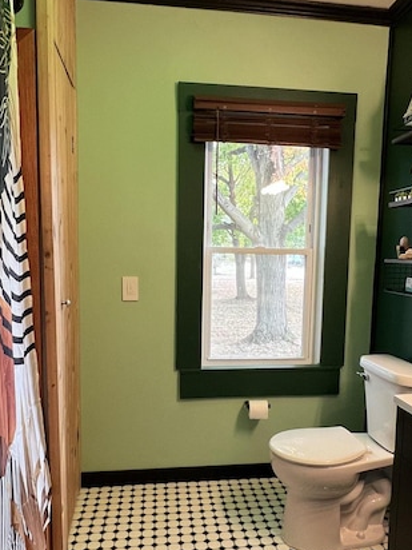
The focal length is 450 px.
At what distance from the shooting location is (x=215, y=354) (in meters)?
2.52

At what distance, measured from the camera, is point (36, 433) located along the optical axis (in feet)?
4.52

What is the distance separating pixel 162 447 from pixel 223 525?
55 centimetres

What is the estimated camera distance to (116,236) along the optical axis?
92.5 inches

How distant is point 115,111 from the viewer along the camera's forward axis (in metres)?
2.32

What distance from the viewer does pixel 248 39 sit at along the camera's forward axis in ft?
7.84

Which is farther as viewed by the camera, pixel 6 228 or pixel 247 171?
pixel 247 171

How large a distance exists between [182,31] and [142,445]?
7.02 feet

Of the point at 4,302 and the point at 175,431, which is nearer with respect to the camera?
the point at 4,302

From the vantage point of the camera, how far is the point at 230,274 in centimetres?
253

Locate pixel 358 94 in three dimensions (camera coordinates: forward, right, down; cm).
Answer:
(247, 81, -94)

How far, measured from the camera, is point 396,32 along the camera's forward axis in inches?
96.0

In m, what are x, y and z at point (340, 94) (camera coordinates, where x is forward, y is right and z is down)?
(2.45, 0.71, -0.93)

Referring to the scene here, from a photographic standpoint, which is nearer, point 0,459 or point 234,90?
point 0,459

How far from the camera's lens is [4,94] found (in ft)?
4.25

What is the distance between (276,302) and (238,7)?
4.96ft

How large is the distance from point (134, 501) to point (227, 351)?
93 centimetres

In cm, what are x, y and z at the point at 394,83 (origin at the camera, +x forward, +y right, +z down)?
(244, 99, -98)

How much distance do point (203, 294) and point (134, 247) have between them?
444 mm

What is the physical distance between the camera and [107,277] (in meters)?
2.35

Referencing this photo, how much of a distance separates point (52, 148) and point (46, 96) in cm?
16
